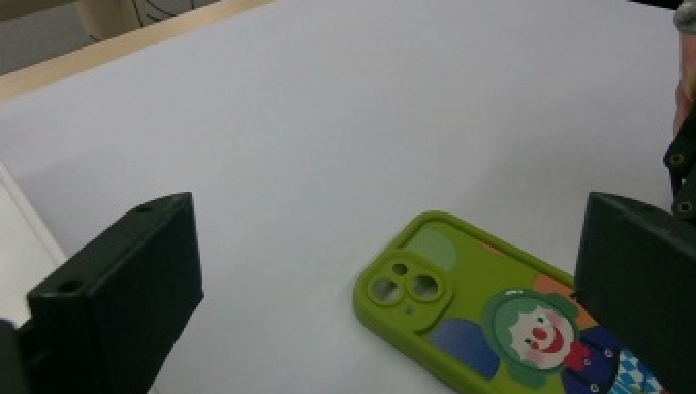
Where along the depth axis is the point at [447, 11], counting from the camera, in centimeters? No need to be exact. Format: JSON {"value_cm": 48}
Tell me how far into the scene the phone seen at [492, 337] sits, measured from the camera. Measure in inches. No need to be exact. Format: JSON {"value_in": 8}
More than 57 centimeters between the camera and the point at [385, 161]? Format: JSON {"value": false}
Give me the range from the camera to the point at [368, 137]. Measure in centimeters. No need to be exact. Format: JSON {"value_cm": 31}
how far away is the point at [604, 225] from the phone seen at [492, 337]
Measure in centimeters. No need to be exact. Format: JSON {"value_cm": 12}
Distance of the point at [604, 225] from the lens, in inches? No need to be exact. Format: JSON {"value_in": 3}
